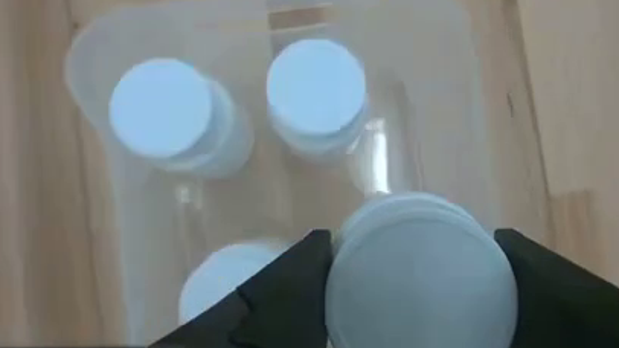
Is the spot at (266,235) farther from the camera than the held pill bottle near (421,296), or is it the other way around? the spot at (266,235)
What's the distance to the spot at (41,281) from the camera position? 252 mm
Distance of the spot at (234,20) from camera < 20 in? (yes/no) yes
